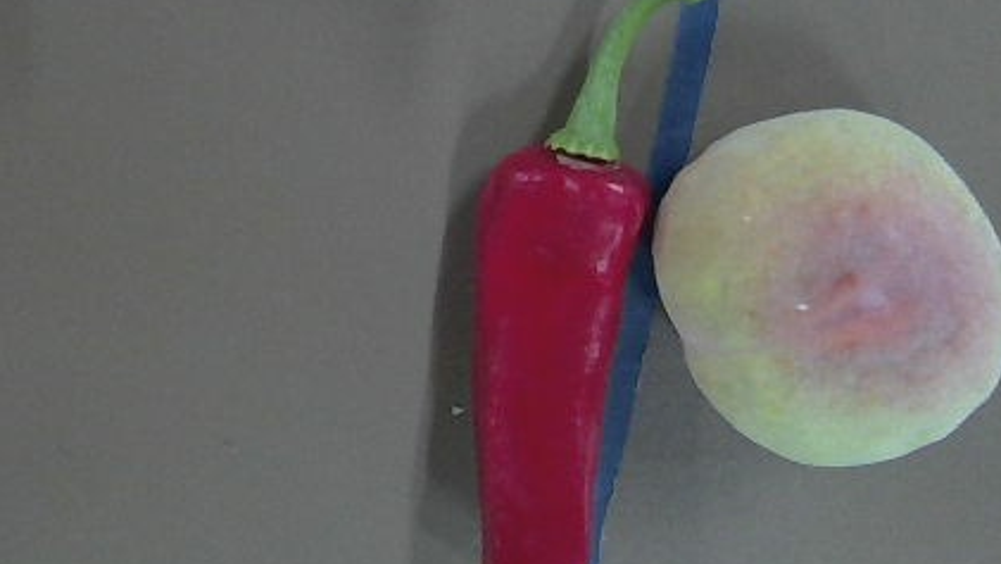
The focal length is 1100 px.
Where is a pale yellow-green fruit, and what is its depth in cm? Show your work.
Location: (833, 270)
Edge pixels: (772, 119), (903, 453)
Apparent size = sqrt((903 - 772)^2 + (453 - 119)^2) = 359 px
True size ≈ 7.8 cm
Distance from the camera = focal length * true size / apparent size = 1100 * 7.8 / 359 = 23.9 cm
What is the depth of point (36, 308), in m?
0.30
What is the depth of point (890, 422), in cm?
23.1
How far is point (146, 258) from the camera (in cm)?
29.8
